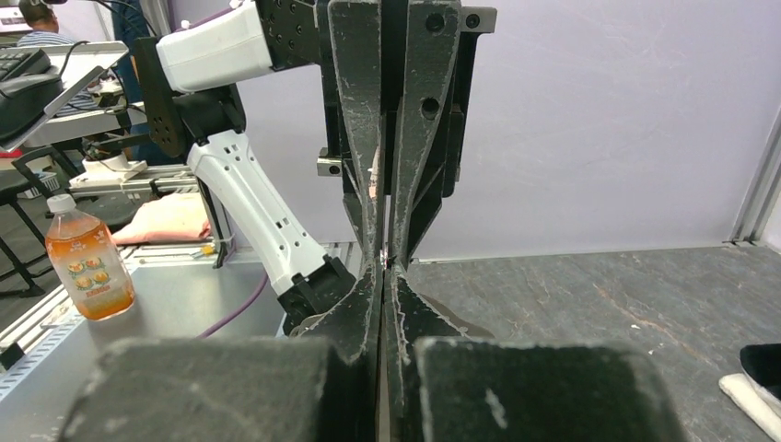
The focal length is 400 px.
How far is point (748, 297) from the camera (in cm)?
58.2
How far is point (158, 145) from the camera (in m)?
0.455
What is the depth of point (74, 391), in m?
0.512
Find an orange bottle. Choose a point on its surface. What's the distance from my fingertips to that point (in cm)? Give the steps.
Where the fingertips would meet: pixel (384, 267), depth ≈ 15.0 cm
Orange bottle: pixel (82, 250), depth ≈ 58.4 cm
Forward = object depth - fingertip depth = 58.4 - 15.0 = 43.4 cm
Right of the fingertips ≈ -45.2 cm
Down from the fingertips ≈ 2.6 cm
Total distance = √(forward² + right² + down²) = √(43.4² + (-45.2)² + 2.6²) = 62.7 cm
